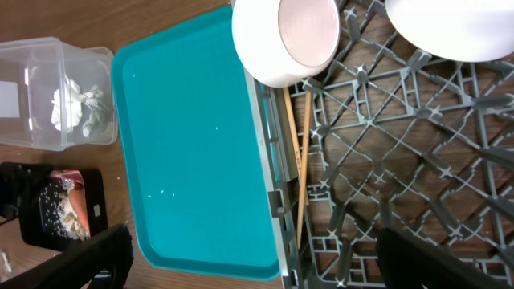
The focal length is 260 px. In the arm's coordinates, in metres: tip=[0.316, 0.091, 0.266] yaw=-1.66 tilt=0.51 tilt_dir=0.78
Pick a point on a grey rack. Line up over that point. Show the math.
Grey rack: pixel (385, 161)
Where the gripper would land: (336, 150)
Gap right in the image ≈ 0.058 m
Gap up in the image ≈ -0.011 m
Image right, in the arm's axes = (cos(yaw), sin(yaw)) = (cos(-1.66), sin(-1.66)) = (-0.089, -0.996)
Image up, in the arm's axes = (-sin(yaw), cos(yaw)) = (0.996, -0.089)
Move = gap right × image right + gap up × image up = 0.058 × (-0.089, -0.996) + (-0.011) × (0.996, -0.089) = (-0.016, -0.057) m
Goal = tip + move = (0.316, 0.091) + (-0.016, -0.057) = (0.300, 0.034) m
Distance to move = √((-0.016)² + (-0.057)²) = 0.059 m
Lined up to begin with (within 0.02 m)? 0.059 ≥ 0.02, so no
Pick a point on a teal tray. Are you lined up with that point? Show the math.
Teal tray: pixel (201, 144)
Where the gripper would land: (336, 150)
Gap right in the image ≈ -0.214 m
Gap up in the image ≈ -0.005 m (measured parallel to the ground, though from here the point appears above the landing spot)
Image right, in the arm's axes = (cos(yaw), sin(yaw)) = (cos(-1.66), sin(-1.66)) = (-0.089, -0.996)
Image up, in the arm's axes = (-sin(yaw), cos(yaw)) = (0.996, -0.089)
Move = gap right × image right + gap up × image up = -0.214 × (-0.089, -0.996) + (-0.005) × (0.996, -0.089) = (0.014, 0.214) m
Goal = tip + move = (0.316, 0.091) + (0.014, 0.214) = (0.330, 0.305) m
Distance to move = √(0.014² + 0.214²) = 0.214 m
Lined up (within 0.02 m)? 0.214 ≥ 0.02, so no
